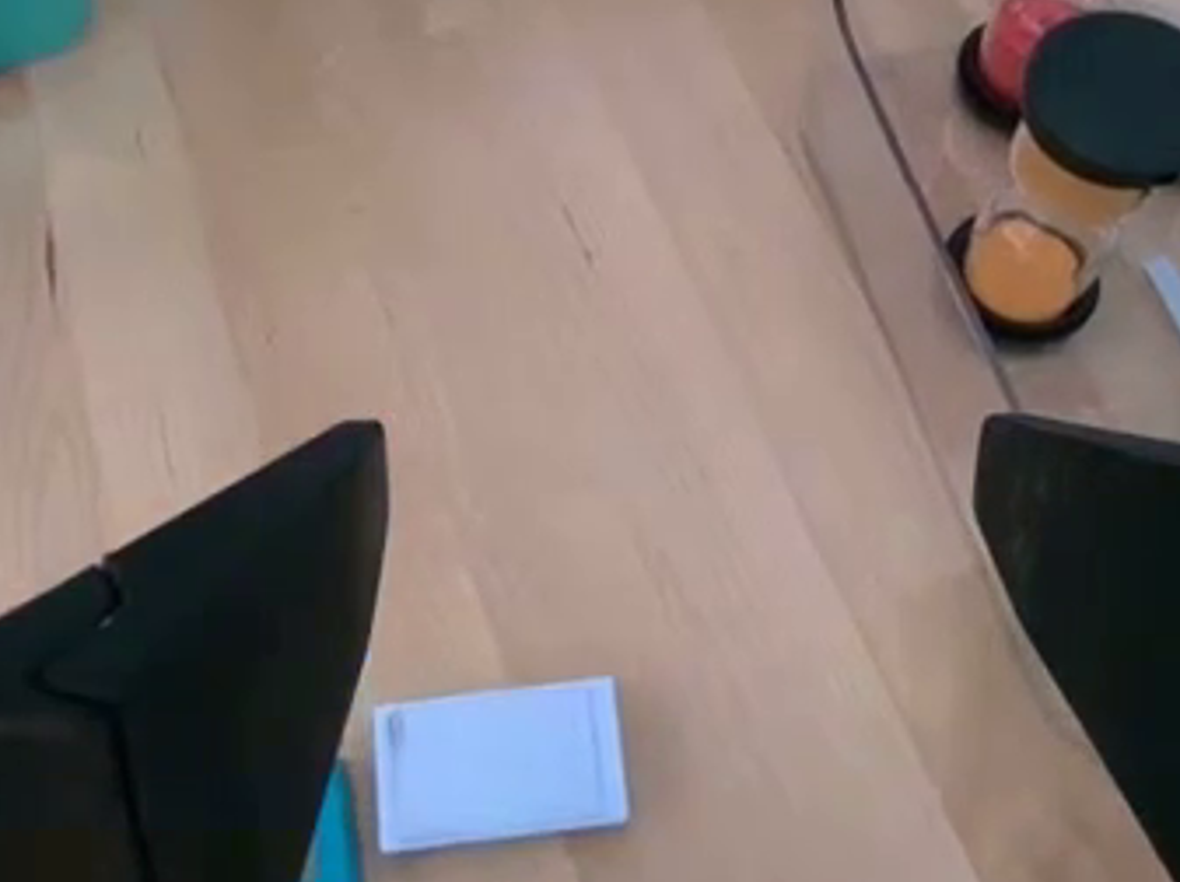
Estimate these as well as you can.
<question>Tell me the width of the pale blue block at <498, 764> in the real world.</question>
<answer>1.4 inches wide.</answer>
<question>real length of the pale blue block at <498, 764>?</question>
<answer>2.5 inches end to end.</answer>
